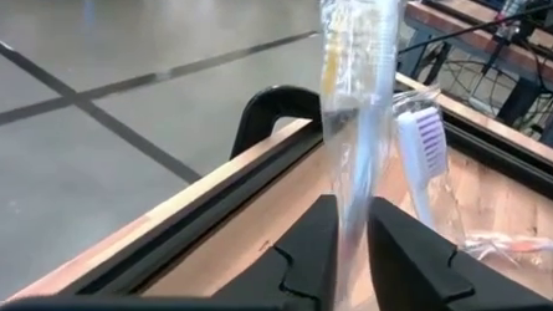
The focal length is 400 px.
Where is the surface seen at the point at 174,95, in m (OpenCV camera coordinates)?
(-0.520, -0.313, 2.139)

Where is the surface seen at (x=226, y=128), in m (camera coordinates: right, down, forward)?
(-0.237, -0.132, 2.006)

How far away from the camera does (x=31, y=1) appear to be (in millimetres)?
2617

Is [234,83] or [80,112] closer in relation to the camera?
[80,112]

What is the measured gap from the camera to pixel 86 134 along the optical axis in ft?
5.56

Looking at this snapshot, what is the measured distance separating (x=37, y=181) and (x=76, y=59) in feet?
3.21

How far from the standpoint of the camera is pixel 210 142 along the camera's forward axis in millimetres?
1870

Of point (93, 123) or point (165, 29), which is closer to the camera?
point (93, 123)

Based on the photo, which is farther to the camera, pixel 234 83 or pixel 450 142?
pixel 234 83

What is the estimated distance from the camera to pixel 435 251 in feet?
0.23

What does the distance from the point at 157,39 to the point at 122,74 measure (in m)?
0.58

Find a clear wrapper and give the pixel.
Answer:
[353, 71]

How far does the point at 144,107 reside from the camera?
1970 millimetres

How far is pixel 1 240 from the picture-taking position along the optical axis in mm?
1213

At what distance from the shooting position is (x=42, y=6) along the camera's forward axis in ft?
8.51

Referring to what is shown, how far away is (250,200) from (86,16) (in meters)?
2.77

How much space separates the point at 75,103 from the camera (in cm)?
185.5

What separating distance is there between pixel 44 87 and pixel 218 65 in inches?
39.51
